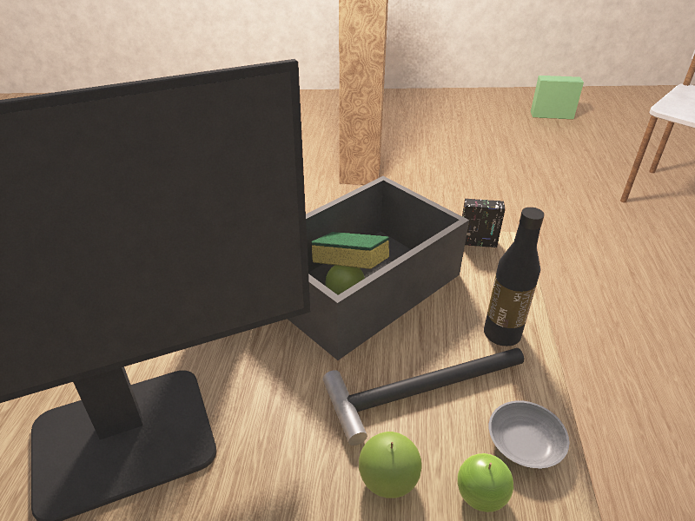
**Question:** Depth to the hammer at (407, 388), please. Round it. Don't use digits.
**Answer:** seventy-nine centimetres

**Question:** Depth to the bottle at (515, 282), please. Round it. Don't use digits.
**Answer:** eighty centimetres

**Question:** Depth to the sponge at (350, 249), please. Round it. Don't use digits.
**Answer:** ninety centimetres

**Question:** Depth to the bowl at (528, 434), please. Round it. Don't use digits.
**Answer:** seventy-five centimetres

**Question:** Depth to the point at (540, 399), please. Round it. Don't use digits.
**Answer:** eighty centimetres

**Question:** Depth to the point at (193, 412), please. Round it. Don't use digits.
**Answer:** seventy-seven centimetres

